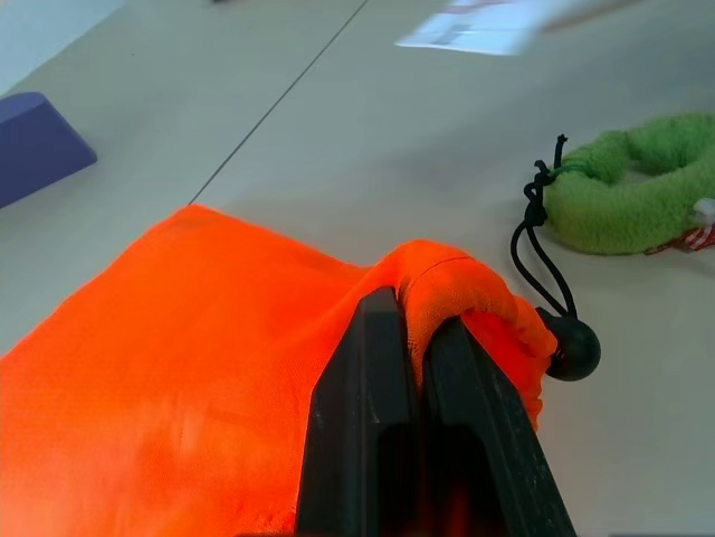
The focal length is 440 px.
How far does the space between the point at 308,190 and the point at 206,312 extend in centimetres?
10.3

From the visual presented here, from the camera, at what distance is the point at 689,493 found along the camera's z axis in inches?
4.26

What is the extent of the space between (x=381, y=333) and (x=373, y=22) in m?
0.332

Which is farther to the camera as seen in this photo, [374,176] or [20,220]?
[20,220]

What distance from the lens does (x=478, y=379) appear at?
0.216ft

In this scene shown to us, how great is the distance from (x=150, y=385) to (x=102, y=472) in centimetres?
2.8

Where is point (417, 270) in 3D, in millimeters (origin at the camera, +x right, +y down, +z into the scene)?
(11, 0, 85)

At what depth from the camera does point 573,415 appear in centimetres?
12.6

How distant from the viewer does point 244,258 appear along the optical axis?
6.48 inches

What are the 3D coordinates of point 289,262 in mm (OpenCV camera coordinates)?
(-24, -3, 161)

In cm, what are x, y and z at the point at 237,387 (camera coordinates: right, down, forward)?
(-3.3, 3.2, 12.0)

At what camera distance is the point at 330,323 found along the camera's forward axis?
117 millimetres

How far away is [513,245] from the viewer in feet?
0.559

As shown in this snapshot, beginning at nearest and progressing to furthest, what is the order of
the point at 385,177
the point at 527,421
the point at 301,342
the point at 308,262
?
1. the point at 527,421
2. the point at 301,342
3. the point at 308,262
4. the point at 385,177

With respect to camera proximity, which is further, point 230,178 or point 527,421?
point 230,178

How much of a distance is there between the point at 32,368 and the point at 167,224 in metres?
0.074

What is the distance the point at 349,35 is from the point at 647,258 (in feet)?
0.908

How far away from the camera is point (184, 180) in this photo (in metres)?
0.275

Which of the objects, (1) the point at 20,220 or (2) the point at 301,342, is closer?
(2) the point at 301,342

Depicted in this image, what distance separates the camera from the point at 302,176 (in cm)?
24.0

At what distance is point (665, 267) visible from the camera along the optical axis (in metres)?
0.150

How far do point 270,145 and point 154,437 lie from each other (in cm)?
19.1

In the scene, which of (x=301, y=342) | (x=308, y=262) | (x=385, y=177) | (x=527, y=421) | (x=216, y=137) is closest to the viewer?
(x=527, y=421)
